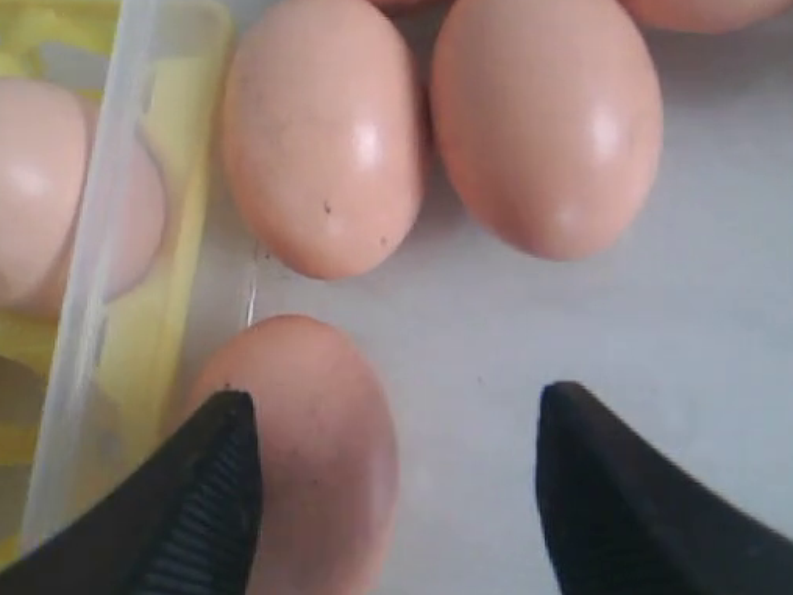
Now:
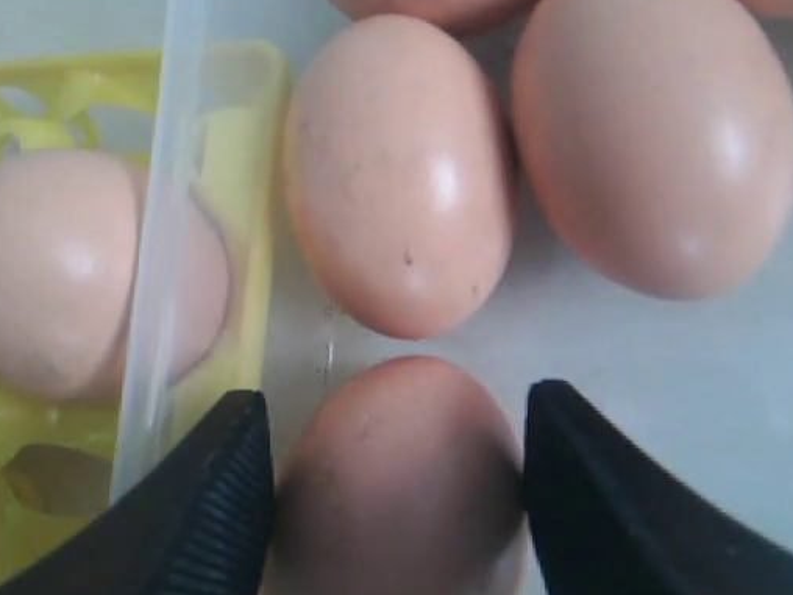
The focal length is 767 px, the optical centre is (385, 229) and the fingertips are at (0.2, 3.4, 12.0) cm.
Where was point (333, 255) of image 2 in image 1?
[261, 197]
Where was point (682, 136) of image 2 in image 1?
[566, 123]
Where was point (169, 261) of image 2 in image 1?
[113, 190]
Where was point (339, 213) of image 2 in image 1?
[269, 161]
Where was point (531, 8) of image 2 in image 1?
out of view
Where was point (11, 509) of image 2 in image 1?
out of view
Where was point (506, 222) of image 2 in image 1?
[416, 184]
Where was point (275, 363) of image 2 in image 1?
[201, 295]
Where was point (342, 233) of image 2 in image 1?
[271, 179]
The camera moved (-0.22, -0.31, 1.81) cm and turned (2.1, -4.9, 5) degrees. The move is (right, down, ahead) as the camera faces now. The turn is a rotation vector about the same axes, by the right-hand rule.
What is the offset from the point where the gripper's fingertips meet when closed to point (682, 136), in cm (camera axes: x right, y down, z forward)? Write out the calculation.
Same point in image 1: (566, 123)
Lens distortion: small
Without the rotation = (566, 123) rotated by (-2.1, 4.9, -5) degrees = (627, 131)
Shift in x = 627 − 682 = -55 px
Pixels from centre = 627 − 385 = 242 px
Depth = (focal length × move right − pixels from centre × move ahead) / shift = (767 × (-0.22) − 242 × 1.81) / (-55) = (-168.74 − 438.02) / (-55) = -606.76 / (-55) = 11.0 cm
Right of the camera = (x − centre x) × depth / focal length = (682 − 385) × 11.0 / 767 = 4.3 cm
Down from the camera = (y − centre y) × depth / focal length = (136 − 229) × 11.0 / 767 = -1.3 cm
From the fingertips = (right, down, depth) − fingertips = (4.3, -1.3, 11.0) − (0.2, 3.4, 12.0) = (4.1, -4.7, -1.0) cm
Between the fingers? no
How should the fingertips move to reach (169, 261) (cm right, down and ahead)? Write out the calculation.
Same point in image 1: (113, 190)
Lens distortion: small
Without the rotation = (113, 190) rotated by (-2.1, 4.9, -5) degrees = (184, 239)
Shift in y = 239 − 261 = -22 px
Pixels from centre = 239 − 229 = 10 px
Depth = (focal length × move down − pixels from centre × move ahead) / shift = (767 × (-0.31) − 10 × 1.81) / (-22) = (-237.77 − 18.1) / (-22) = -255.87 / (-22) = 11.6 cm
Right of the camera = (x − centre x) × depth / focal length = (169 − 385) × 11.6 / 767 = -3.3 cm
Down from the camera = (y − centre y) × depth / focal length = (261 − 229) × 11.6 / 767 = 0.5 cm
From the fingertips = (right, down, depth) − fingertips = (-3.3, 0.5, 11.6) − (0.2, 3.4, 12.0) = (-3.5, -2.9, -0.4) cm
Between the fingers? no
